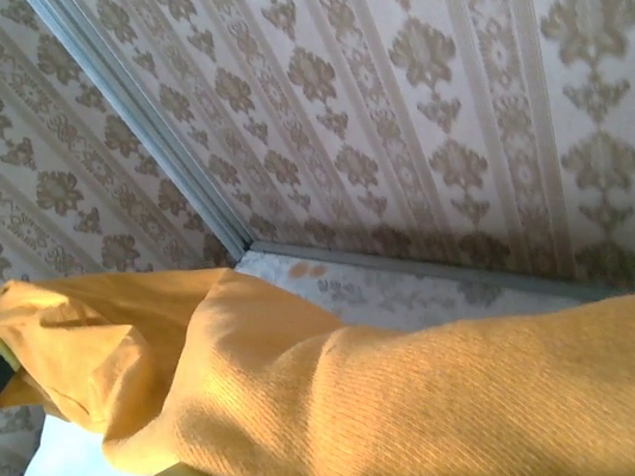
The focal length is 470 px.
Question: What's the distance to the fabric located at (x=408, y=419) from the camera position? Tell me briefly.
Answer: The fabric located at (x=408, y=419) appears at a camera distance of 0.065 m.

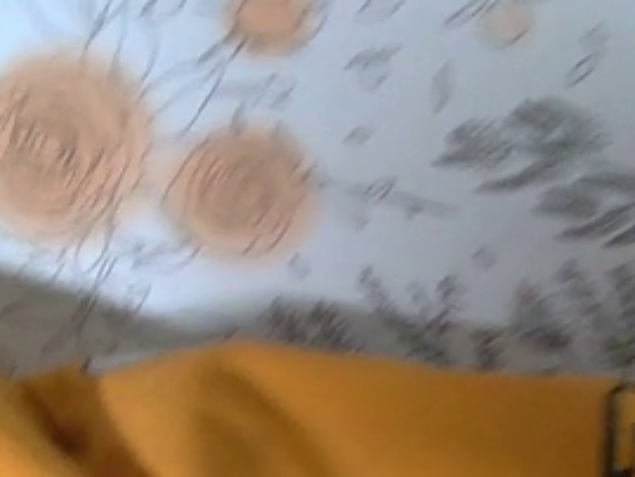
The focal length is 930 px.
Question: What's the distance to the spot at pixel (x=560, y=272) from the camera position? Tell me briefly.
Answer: The spot at pixel (x=560, y=272) appears at a camera distance of 0.182 m.

